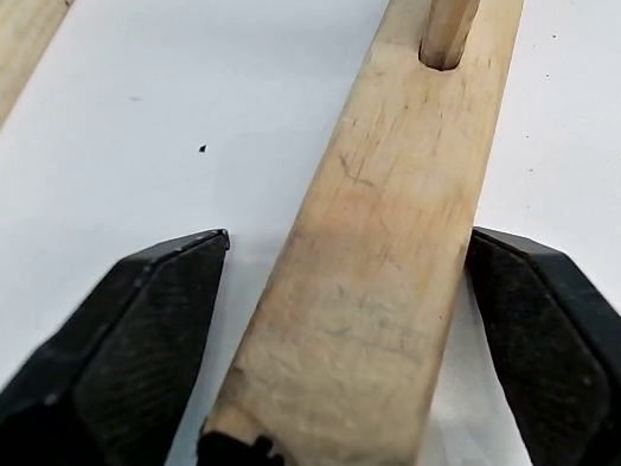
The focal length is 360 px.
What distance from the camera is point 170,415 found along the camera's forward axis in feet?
0.241

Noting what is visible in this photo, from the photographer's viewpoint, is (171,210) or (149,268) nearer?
(149,268)

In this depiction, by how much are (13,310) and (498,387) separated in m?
0.129

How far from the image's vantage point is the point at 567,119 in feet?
0.361

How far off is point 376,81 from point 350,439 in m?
0.080

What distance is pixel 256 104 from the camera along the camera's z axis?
0.122 m

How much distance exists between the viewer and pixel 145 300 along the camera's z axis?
0.065 meters

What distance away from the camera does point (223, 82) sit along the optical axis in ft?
0.419

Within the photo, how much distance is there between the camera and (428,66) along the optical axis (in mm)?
88

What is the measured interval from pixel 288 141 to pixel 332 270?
5.7 centimetres

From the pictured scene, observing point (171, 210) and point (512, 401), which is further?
point (171, 210)

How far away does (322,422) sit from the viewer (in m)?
0.062

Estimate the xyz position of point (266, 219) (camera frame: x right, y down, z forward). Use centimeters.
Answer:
(-1.3, -0.4, 10.6)

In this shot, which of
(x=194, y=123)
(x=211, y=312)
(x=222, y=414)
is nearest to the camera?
(x=222, y=414)

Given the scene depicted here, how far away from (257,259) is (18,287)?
6.7 cm

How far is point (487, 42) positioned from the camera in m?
0.091

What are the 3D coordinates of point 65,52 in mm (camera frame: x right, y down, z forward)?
(-91, -67, 140)

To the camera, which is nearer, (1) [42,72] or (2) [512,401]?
(2) [512,401]

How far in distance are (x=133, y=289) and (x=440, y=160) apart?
0.067m

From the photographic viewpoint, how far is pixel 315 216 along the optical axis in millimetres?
80

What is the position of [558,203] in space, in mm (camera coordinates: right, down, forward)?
(73, -9, 100)

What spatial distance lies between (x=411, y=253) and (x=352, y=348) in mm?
23

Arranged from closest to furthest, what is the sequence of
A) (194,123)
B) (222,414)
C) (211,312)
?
1. (222,414)
2. (211,312)
3. (194,123)
